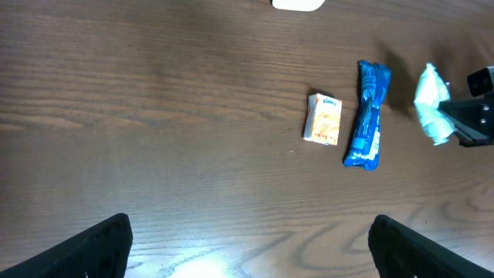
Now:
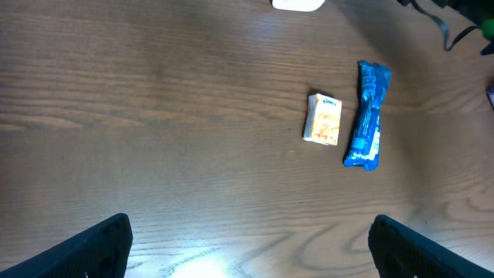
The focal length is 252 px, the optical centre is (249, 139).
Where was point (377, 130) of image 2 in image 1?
[377, 129]
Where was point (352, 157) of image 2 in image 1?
[352, 157]
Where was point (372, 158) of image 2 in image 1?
[372, 158]
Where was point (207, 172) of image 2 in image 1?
[207, 172]
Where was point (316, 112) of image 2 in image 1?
[316, 112]
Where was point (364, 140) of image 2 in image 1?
[364, 140]
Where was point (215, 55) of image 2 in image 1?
[215, 55]
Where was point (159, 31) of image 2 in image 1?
[159, 31]
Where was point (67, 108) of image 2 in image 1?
[67, 108]
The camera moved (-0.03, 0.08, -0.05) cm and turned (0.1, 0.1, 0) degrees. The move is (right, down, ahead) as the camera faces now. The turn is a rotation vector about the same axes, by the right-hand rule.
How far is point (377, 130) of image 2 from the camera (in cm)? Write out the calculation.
In image 1: (377, 129)
Lens distortion: small
Corrected for the turn = (377, 129) rotated by (-0.1, -0.1, 0) degrees = (376, 129)
Shift in x = 376 - 377 = -1 px, too small to triangulate
Depth ≈ 43.8 cm
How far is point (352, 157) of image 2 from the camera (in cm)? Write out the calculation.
In image 1: (352, 157)
Lens distortion: small
Corrected for the turn = (352, 157) rotated by (-0.1, -0.1, 0) degrees = (352, 157)
Shift in x = 352 - 352 = 0 px, too small to triangulate
Depth ≈ 42.6 cm
